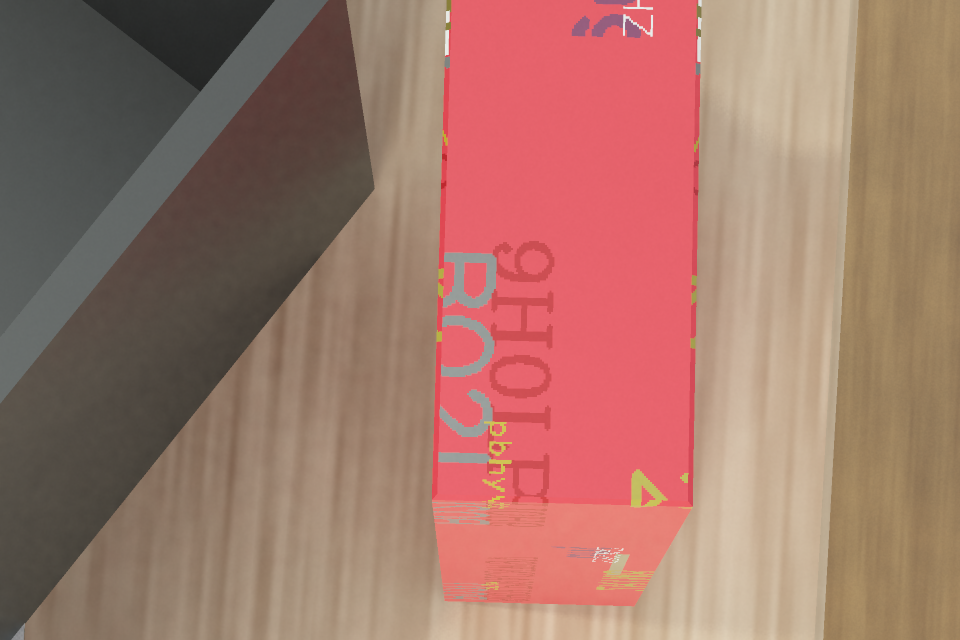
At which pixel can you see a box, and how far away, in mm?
(565, 297), 518 mm

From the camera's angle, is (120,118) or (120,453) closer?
(120,453)

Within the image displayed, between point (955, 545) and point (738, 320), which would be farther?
point (955, 545)

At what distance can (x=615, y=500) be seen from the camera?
51.3 centimetres

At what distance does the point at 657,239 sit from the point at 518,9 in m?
0.041

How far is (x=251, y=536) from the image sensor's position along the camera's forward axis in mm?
710

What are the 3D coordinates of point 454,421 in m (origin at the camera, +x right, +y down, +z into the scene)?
(-0.004, 0.015, 0.515)

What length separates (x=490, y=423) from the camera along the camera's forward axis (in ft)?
1.690

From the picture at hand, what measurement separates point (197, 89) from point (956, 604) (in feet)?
2.350

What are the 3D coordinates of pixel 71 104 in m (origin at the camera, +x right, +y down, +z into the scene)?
(-0.085, -0.045, 0.721)

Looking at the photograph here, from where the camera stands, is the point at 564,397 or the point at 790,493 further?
the point at 790,493

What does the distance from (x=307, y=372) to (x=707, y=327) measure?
0.274ft

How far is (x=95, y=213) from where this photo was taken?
0.717m

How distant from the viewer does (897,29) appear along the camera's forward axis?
4.629 feet

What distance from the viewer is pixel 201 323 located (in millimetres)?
650

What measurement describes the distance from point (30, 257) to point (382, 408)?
0.079 metres

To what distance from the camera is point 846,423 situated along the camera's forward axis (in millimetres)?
1385

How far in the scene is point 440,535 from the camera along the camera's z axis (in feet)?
1.865
